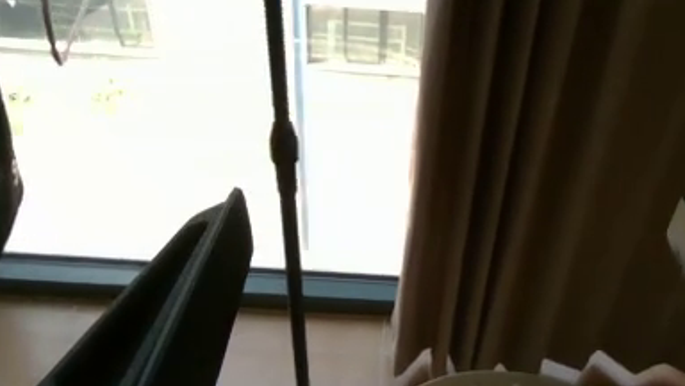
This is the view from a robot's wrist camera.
distance between the surface at (580, 52) and the surface at (373, 63): 1.6 ft.
range to the surface at (580, 52): 3.0 ft.
sensor-to-surface at (373, 63) distance: 4.2 ft.
estimated depth of the surface at (473, 29): 3.0 ft.
